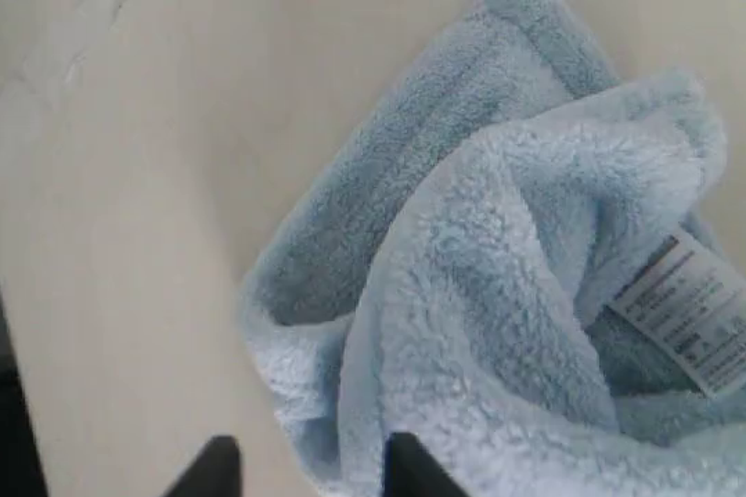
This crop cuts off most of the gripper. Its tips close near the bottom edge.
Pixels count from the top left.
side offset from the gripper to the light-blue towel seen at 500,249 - 47 millimetres to the right
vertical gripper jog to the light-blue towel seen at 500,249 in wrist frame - 26 millimetres up
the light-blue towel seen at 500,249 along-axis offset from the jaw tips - 61 millimetres
